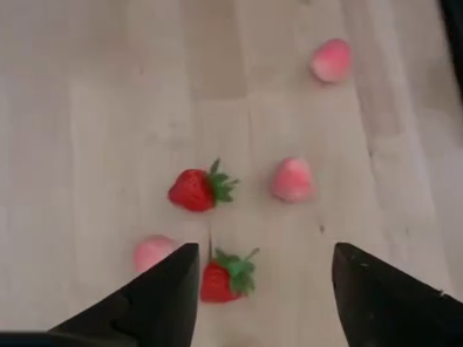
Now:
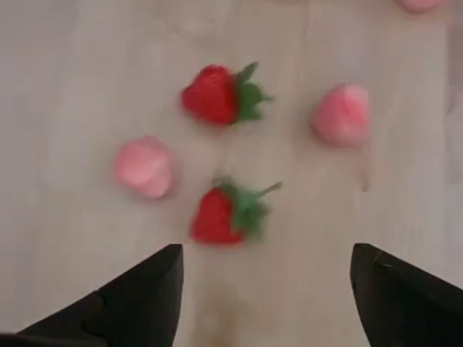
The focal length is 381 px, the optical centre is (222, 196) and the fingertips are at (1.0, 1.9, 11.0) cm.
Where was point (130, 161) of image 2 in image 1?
[145, 255]
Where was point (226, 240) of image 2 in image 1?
[229, 298]
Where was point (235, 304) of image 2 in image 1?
[245, 344]
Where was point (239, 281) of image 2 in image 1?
[245, 325]
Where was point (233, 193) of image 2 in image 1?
[225, 262]
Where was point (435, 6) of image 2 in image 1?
[344, 76]
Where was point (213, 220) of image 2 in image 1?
[215, 285]
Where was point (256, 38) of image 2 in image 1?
[214, 131]
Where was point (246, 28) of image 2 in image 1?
[205, 126]
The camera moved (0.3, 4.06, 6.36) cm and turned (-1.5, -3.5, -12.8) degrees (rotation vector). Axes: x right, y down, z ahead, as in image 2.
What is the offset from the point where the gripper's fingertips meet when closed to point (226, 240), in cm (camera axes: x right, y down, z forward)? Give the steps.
Match in image 1: (229, 298)
Lens distortion: small
Corrected for the turn = (229, 298) rotated by (1.5, 3.5, 12.8) degrees = (230, 289)
Disparity in y = 289 − 240 = 49 px
Pixels from centre = 289 − 196 = 93 px
Depth = (focal length × move down − pixels from centre × move ahead) / disparity = (381 × 4.06 − 93 × 6.36) / 49 = (1546.86 − 591.48) / 49 = 955.38 / 49 = 19.5 cm
Right of the camera = (x − centre x) × depth / focal length = (226 − 222) × 19.5 / 381 = 0.2 cm
Down from the camera = (y − centre y) × depth / focal length = (240 − 196) × 19.5 / 381 = 2.3 cm
Offset = (right, down, depth) − fingertips = (0.2, 2.3, 19.5) − (1.0, 1.9, 11.0) = (-0.8, 0.4, 8.5) cm
Between the fingers? no
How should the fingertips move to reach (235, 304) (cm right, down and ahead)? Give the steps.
Match in image 1: (245, 344)
Lens distortion: small
Corrected for the turn = (245, 344) rotated by (1.5, 3.5, 12.8) degrees = (236, 337)
Disparity in y = 337 − 304 = 33 px
Pixels from centre = 337 − 196 = 141 px
Depth = (focal length × move down − pixels from centre × move ahead) / disparity = (381 × 4.06 − 141 × 6.36) / 33 = (1546.86 − 896.76) / 33 = 650.1 / 33 = 19.7 cm
Right of the camera = (x − centre x) × depth / focal length = (235 − 222) × 19.7 / 381 = 0.7 cm
Down from the camera = (y − centre y) × depth / focal length = (304 − 196) × 19.7 / 381 = 5.6 cm
Offset = (right, down, depth) − fingertips = (0.7, 5.6, 19.7) − (1.0, 1.9, 11.0) = (-0.3, 3.7, 8.7) cm
Between the fingers? no
